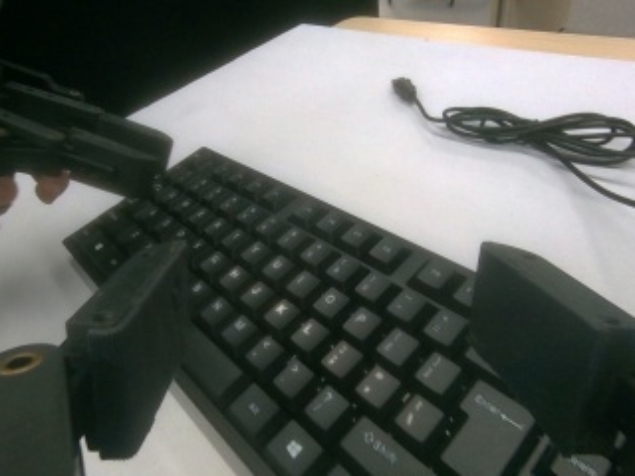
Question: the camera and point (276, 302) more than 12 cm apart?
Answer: Yes.

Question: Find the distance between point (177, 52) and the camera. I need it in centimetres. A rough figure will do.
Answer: 52 cm.

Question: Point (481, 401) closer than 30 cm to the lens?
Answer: Yes.

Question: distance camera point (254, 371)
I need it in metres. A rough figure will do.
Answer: 0.18 m.

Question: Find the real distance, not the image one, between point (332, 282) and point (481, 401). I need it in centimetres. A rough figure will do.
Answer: 8 cm.

